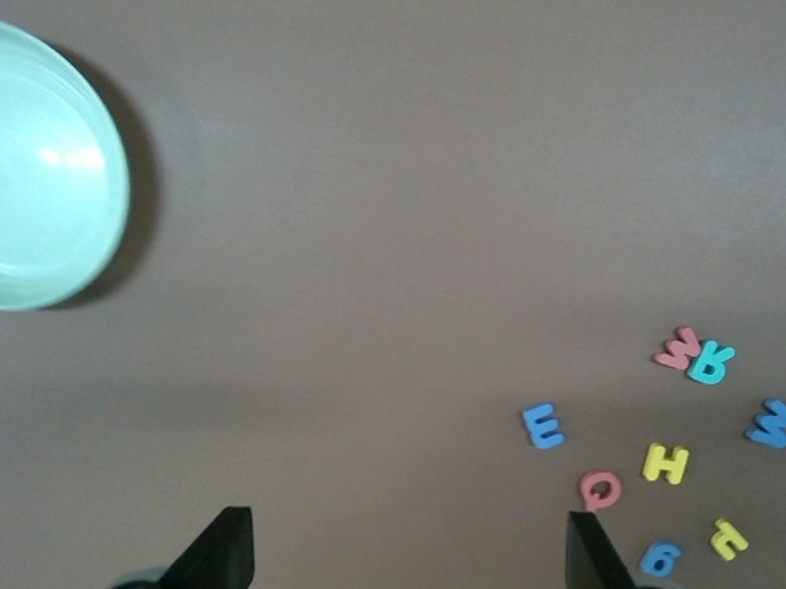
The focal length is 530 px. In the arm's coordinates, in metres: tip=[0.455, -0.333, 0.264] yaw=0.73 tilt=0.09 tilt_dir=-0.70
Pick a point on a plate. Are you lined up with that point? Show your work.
Plate: pixel (65, 186)
Spot straight below the gripper: (427, 354)
Gap right in the image ≈ -0.267 m
Gap up in the image ≈ 0.135 m
Image right, in the arm's axes = (cos(yaw), sin(yaw)) = (cos(0.73), sin(0.73)) = (0.745, 0.667)
Image up, in the arm's axes = (-sin(yaw), cos(yaw)) = (-0.667, 0.745)
Move = gap right * image right + gap up * image up = -0.267 * (0.745, 0.667) + 0.135 * (-0.667, 0.745) = (-0.289, -0.078) m
Target = tip + move = (0.455, -0.333) + (-0.289, -0.078) = (0.166, -0.411) m
Length of the move = sqrt((-0.289)^2 + (-0.078)^2) = 0.299 m
Lined up (within 0.02 m)? 0.299 >= 0.02, so no
